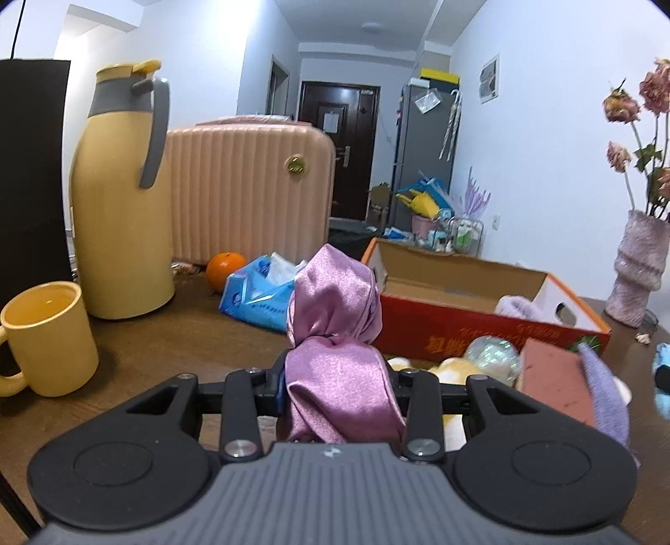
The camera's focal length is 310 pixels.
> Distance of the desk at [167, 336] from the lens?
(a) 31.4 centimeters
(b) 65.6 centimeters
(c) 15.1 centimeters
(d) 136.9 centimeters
(a) 31.4 centimeters
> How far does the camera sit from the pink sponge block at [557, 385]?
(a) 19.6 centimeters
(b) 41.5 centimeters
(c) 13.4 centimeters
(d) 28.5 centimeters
(a) 19.6 centimeters
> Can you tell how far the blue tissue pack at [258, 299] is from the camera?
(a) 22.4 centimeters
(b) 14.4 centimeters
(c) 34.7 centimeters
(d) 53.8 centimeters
(c) 34.7 centimeters
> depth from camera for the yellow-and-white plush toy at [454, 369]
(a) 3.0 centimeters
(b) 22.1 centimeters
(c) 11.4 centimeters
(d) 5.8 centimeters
(b) 22.1 centimeters
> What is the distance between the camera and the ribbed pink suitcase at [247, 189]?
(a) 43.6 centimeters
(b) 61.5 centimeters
(a) 43.6 centimeters
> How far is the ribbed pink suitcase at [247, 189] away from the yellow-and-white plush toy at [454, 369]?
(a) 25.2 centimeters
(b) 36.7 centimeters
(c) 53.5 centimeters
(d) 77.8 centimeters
(b) 36.7 centimeters
